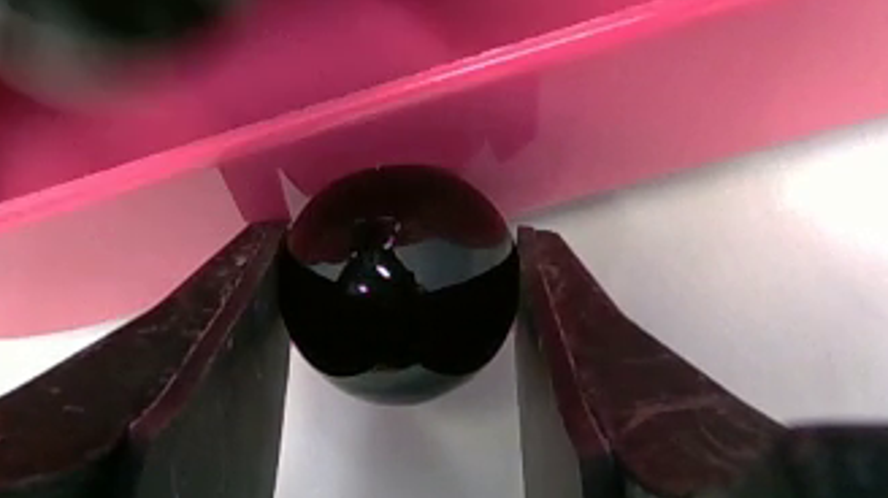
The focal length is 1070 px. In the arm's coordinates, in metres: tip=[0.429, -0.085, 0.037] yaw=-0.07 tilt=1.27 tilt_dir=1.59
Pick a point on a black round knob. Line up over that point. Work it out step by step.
Black round knob: at (399, 258)
Going straight down, the gripper lands at: (404, 254)
Gap right in the image ≈ 0.008 m
Gap up in the image ≈ -0.007 m
Image right, in the arm's axes = (cos(yaw), sin(yaw)) = (cos(-0.07), sin(-0.07)) = (0.998, -0.070)
Image up, in the arm's axes = (-sin(yaw), cos(yaw)) = (0.070, 0.998)
Move = gap right · image right + gap up · image up = 0.008 · (0.998, -0.070) + (-0.007) · (0.070, 0.998) = (0.007, -0.008) m
Goal = tip + move = (0.429, -0.085) + (0.007, -0.008) = (0.436, -0.093) m
Distance to move = √(0.007² + (-0.008)²) = 0.011 m
Lined up before moving (within 0.02 m)? 0.011 < 0.02, so yes
